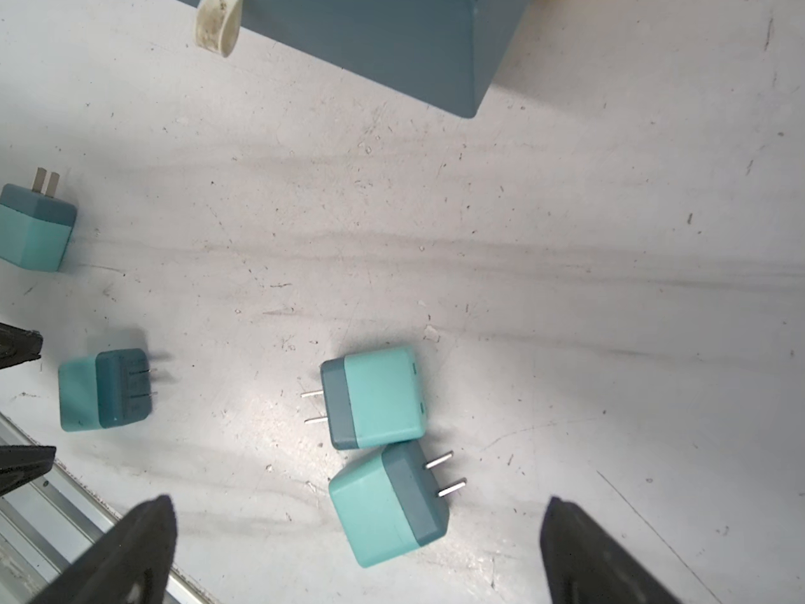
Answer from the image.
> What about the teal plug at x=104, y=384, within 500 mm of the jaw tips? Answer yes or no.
yes
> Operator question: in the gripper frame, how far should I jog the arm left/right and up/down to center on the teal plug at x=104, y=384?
left: 148 mm; down: 71 mm
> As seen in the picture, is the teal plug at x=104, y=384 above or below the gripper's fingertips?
above
